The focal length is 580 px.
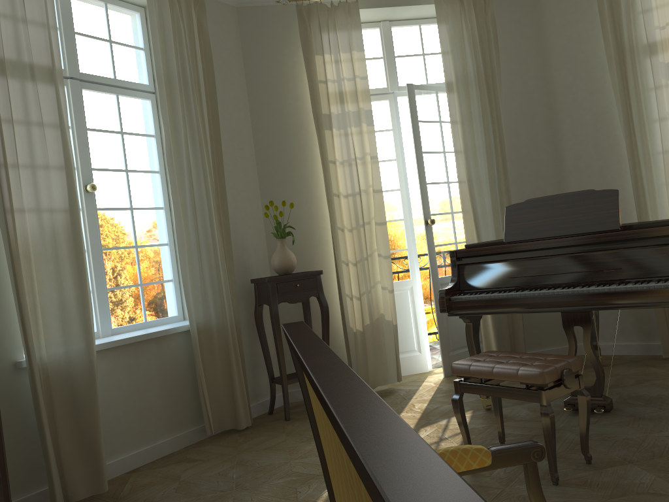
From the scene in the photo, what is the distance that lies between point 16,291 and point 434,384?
3344 millimetres

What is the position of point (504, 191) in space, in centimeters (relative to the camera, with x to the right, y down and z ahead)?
(152, -53, 517)

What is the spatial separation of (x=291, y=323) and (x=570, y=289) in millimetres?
2605

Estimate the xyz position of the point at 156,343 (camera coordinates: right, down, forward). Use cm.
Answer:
(-125, 65, 407)

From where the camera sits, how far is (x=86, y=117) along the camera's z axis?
4174 millimetres

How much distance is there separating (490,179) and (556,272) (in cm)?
181

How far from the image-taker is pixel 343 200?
498 centimetres

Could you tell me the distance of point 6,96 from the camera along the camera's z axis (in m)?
3.25

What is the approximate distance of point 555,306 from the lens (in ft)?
11.4

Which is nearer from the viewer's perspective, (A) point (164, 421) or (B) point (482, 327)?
(A) point (164, 421)

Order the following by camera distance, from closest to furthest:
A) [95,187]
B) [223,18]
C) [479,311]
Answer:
[479,311] → [95,187] → [223,18]

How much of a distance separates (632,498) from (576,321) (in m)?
1.45

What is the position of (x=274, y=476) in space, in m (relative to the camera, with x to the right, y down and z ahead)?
(-0.35, 1.31, 3.37)

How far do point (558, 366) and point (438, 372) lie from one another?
272 centimetres

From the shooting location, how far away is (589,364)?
505 centimetres

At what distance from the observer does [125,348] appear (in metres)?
3.88

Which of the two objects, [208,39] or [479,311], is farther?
[208,39]

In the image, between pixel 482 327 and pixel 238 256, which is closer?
pixel 238 256

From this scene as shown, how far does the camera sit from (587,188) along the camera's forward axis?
17.5ft

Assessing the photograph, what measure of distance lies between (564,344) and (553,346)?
4.7 inches

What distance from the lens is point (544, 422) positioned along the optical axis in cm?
277

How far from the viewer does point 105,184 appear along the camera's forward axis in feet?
13.9

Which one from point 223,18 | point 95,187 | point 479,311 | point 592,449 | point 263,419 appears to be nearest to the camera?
point 592,449
